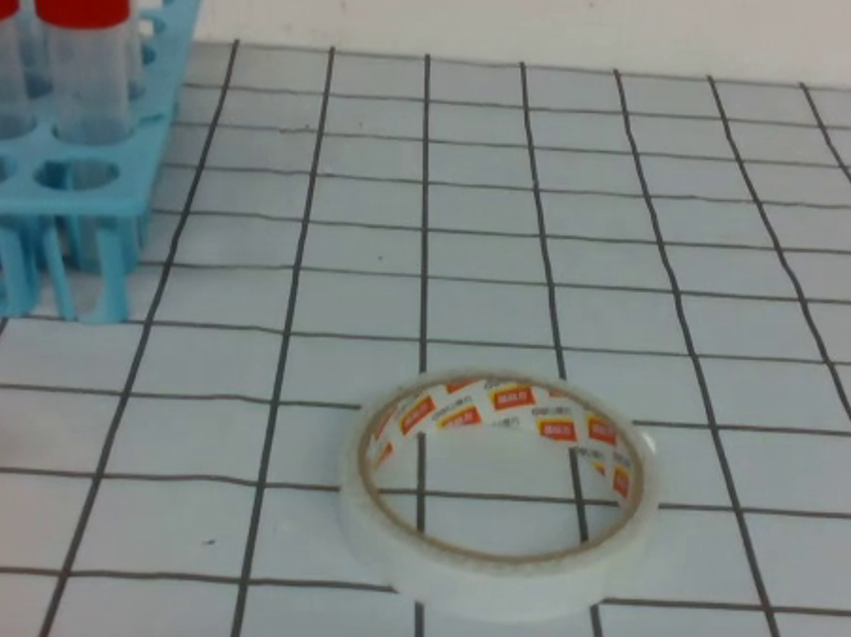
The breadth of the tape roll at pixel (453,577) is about 0.092m.
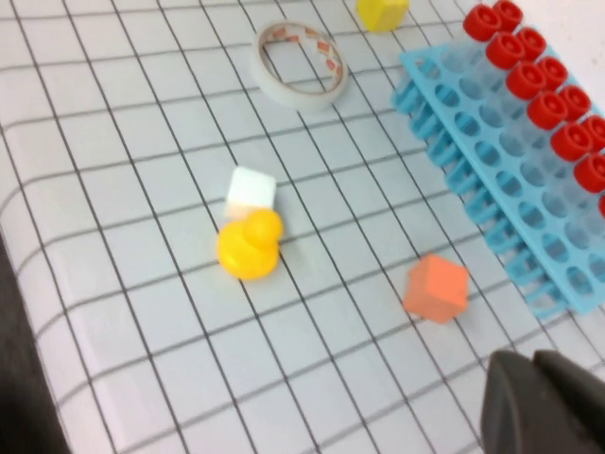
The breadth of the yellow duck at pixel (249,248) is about 0.044m.
